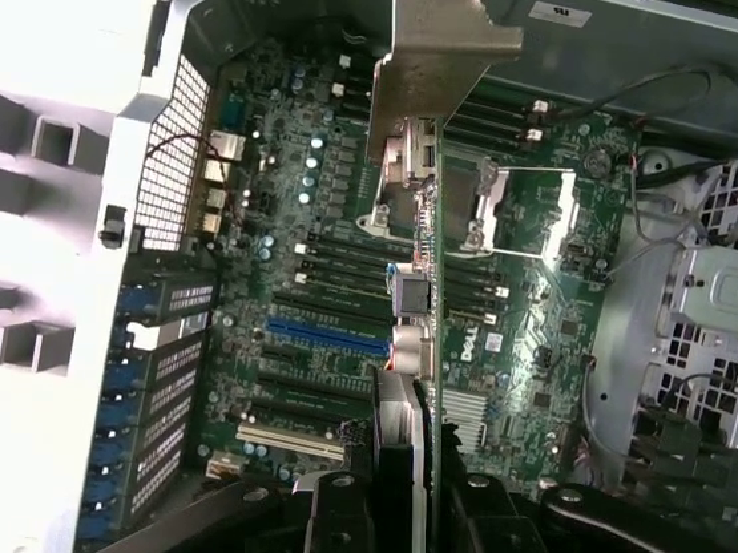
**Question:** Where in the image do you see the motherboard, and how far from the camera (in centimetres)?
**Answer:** 306,270, 38cm

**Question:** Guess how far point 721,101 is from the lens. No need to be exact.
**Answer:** Roughly 33cm.

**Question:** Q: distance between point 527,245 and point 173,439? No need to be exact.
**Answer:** Roughly 29cm.

